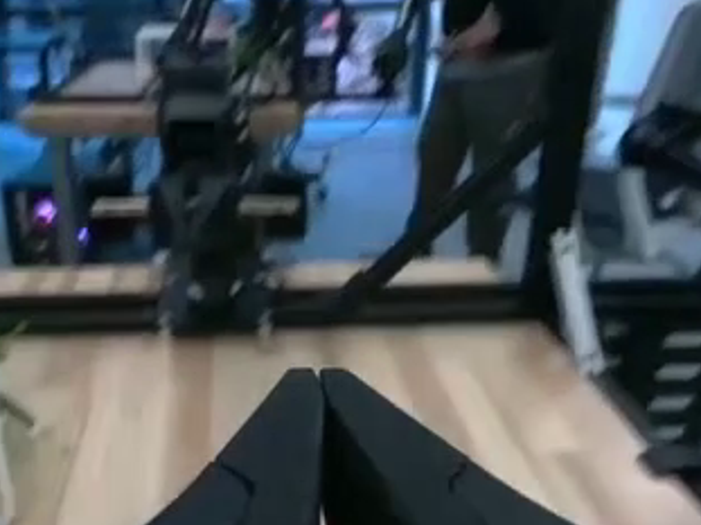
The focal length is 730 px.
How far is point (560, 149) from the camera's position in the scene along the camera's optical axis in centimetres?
81.1

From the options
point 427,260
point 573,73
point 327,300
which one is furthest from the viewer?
point 427,260

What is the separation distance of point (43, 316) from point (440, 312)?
0.47m

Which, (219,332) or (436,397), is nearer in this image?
(436,397)

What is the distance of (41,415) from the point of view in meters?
0.66

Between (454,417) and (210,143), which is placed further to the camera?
(454,417)

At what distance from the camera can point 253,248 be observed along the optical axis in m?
0.63

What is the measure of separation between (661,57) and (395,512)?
188.4cm

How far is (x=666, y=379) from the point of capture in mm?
941

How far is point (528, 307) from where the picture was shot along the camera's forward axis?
899 mm

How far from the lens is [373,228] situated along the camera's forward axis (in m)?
2.98

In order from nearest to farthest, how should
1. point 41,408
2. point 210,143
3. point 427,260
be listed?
point 210,143
point 41,408
point 427,260

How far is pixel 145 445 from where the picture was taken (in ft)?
2.04

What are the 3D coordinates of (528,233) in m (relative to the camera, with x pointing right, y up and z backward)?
(0.200, 0.033, -0.873)

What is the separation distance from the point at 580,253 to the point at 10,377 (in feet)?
2.07

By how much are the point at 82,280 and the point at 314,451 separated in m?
0.87

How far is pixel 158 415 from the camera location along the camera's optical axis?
66.8 centimetres

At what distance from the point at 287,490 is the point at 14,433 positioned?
0.65 m

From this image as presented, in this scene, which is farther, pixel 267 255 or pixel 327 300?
pixel 327 300

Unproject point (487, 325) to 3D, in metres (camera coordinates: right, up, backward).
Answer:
(0.157, -0.074, -0.879)

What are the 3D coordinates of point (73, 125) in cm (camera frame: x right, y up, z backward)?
(-64.1, 31.8, -162.8)

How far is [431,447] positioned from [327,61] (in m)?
2.50

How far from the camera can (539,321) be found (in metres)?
0.90
